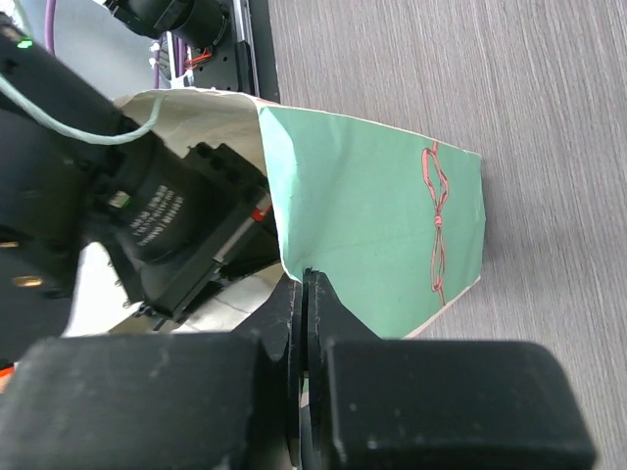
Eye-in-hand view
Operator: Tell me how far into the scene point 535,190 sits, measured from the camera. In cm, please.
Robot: 34.4 cm
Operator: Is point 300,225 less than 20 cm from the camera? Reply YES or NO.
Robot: YES
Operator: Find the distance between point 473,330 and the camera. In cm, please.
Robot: 36.8 cm
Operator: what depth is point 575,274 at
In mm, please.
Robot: 331 mm
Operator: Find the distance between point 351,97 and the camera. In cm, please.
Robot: 42.1 cm
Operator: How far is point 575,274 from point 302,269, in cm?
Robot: 30.5 cm
